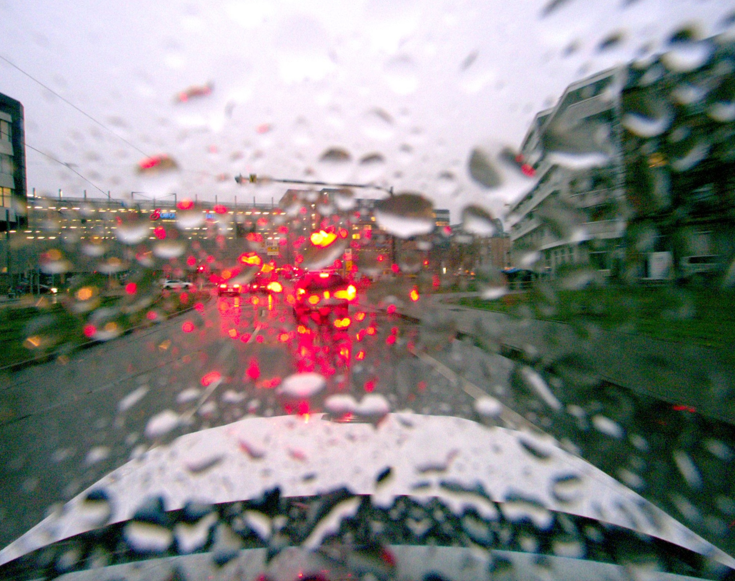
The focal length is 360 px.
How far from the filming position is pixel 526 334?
8.33 metres

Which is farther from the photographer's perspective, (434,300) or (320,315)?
(434,300)

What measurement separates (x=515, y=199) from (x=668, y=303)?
5641 centimetres

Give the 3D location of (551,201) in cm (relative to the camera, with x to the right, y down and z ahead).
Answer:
(2169, -1053, 4366)

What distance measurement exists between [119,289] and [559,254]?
8367cm

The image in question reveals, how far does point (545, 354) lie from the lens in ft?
21.2

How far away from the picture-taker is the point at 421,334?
975 cm

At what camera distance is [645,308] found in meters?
11.8

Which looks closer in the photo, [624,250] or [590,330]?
[590,330]

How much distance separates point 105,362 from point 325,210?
25065 mm

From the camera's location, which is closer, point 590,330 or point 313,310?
point 590,330

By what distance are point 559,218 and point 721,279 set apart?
20223 mm

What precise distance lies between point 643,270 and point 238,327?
1346 inches

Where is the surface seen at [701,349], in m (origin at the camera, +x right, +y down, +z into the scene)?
(5.37, 0.93, 6.19)

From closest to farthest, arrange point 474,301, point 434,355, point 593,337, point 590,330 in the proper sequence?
1. point 434,355
2. point 593,337
3. point 590,330
4. point 474,301

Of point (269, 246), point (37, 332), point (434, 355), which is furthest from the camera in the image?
point (269, 246)

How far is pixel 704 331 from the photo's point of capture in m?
7.72

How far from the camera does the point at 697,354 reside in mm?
5901

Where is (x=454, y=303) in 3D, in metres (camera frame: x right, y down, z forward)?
(3.75, 0.55, 16.14)

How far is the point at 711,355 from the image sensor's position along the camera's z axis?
18.9 feet

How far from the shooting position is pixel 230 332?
9.95 m

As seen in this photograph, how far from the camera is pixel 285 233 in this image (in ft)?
171

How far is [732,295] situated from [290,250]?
152 ft
